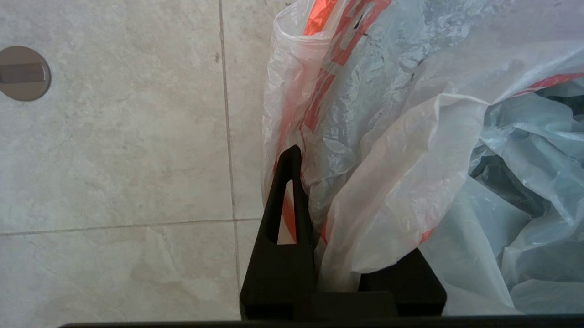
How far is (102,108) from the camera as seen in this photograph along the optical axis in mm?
349

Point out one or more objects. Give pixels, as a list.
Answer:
- new bag (392,137)

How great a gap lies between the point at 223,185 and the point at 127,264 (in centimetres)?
16.1

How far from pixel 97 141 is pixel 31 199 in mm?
108

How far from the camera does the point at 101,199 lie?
1.188ft

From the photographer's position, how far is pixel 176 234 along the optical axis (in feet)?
1.223

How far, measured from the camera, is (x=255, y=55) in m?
0.351

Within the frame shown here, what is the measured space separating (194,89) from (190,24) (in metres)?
0.075

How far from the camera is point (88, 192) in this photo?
0.360 m

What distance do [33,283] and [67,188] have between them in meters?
0.133

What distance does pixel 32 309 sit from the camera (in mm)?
377

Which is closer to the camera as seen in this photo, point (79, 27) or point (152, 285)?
point (79, 27)

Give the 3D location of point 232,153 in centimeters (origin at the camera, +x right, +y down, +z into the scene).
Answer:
(-7.2, -1.7, 36.1)

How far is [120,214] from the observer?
1.201 ft

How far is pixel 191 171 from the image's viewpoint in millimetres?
362

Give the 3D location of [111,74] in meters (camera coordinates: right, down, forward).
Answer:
(-0.209, -0.110, 0.345)

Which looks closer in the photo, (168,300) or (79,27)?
(79,27)
